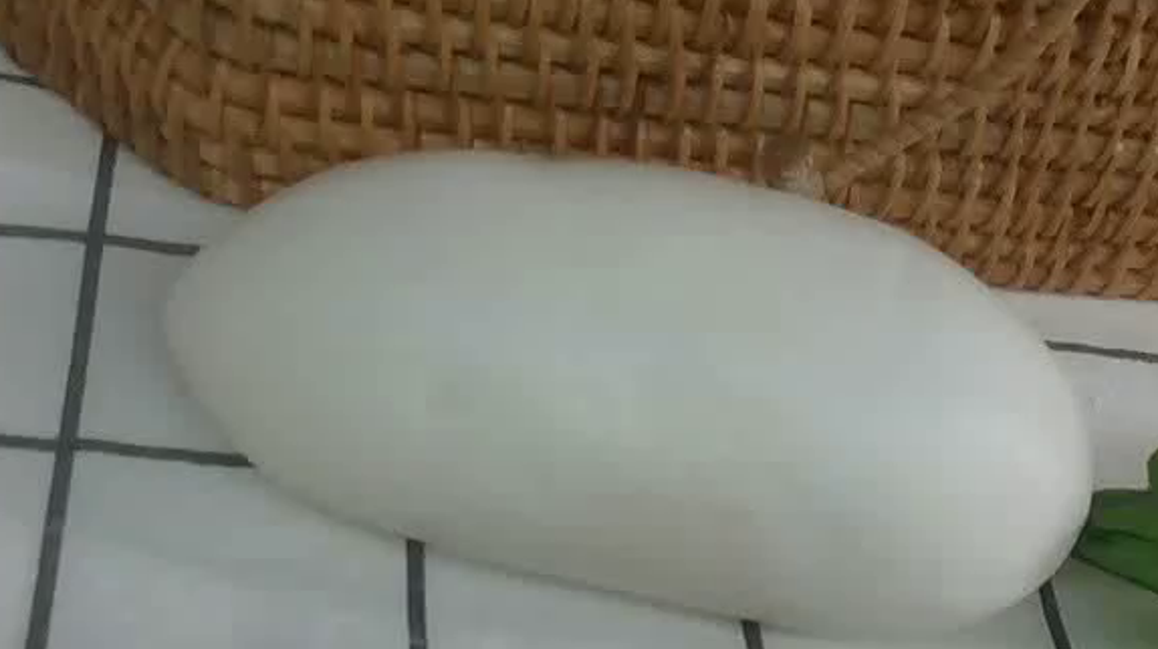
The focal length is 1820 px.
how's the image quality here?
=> it's a bit soft and blurry, with dull, muted lighting.
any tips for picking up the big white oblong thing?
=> grip it gently but firmly around the middle, since its smooth rounded surface could slip or roll.
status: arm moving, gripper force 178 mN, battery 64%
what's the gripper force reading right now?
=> 178 mN
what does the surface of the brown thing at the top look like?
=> a woven wicker-like texture
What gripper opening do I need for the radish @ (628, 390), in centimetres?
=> around 5.7 cm
